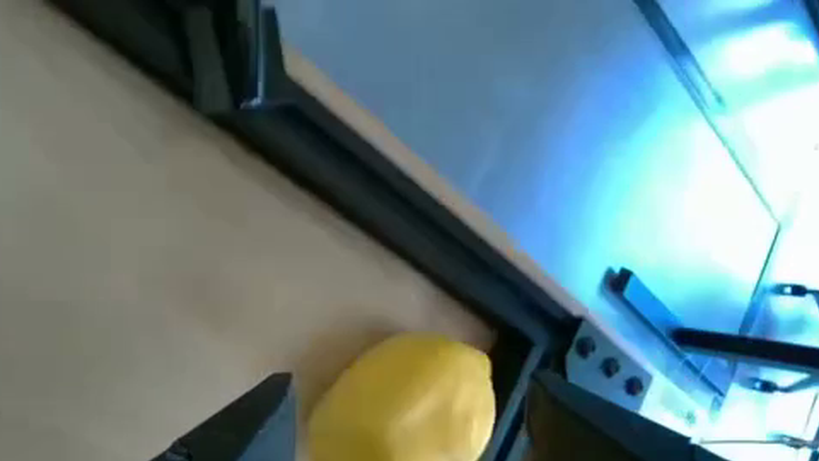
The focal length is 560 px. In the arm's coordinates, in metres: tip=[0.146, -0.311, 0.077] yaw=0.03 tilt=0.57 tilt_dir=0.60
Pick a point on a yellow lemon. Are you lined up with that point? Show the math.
Yellow lemon: at (400, 419)
Where the gripper would land: (265, 345)
Gap right in the image ≈ 0.032 m
Gap up in the image ≈ -0.022 m
Image right, in the arm's axes = (cos(yaw), sin(yaw)) = (cos(0.03), sin(0.03)) = (1.000, 0.030)
Image up, in the arm's axes = (-sin(yaw), cos(yaw)) = (-0.030, 1.000)
Move = gap right · image right + gap up · image up = 0.032 · (1.000, 0.030) + (-0.022) · (-0.030, 1.000) = (0.033, -0.021) m
New position = tip + move = (0.146, -0.311) + (0.033, -0.021) = (0.179, -0.332) m
Distance to move = √(0.033² + (-0.021)²) = 0.039 m
Lined up (within 0.02 m)? 0.039 ≥ 0.02, so no
